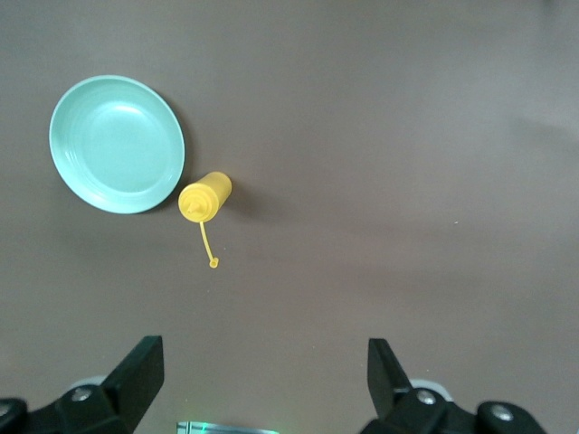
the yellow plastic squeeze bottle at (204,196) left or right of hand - Left.
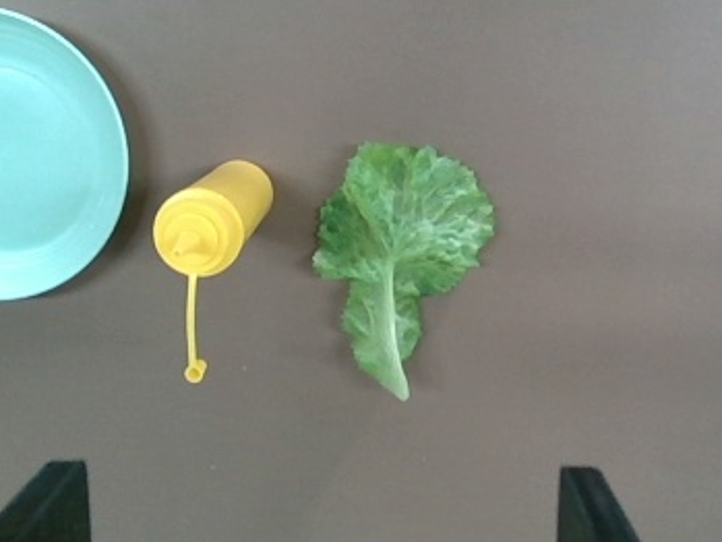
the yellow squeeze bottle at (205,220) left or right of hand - Left.
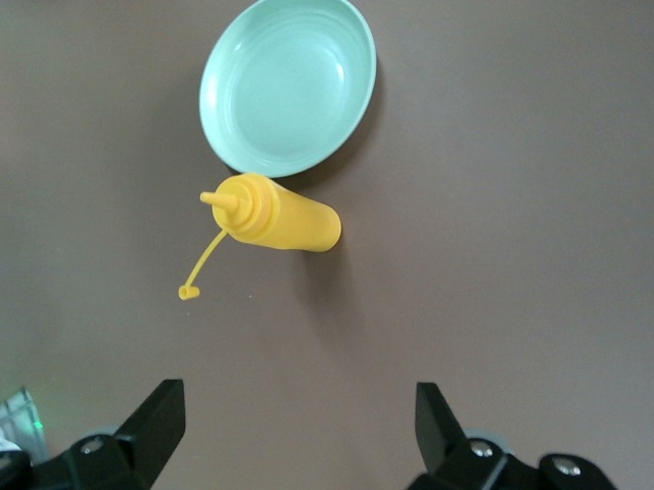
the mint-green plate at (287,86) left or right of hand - Left.
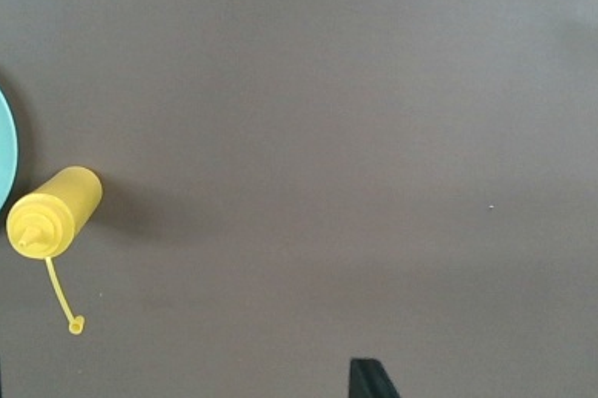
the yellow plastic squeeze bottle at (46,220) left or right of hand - Left.
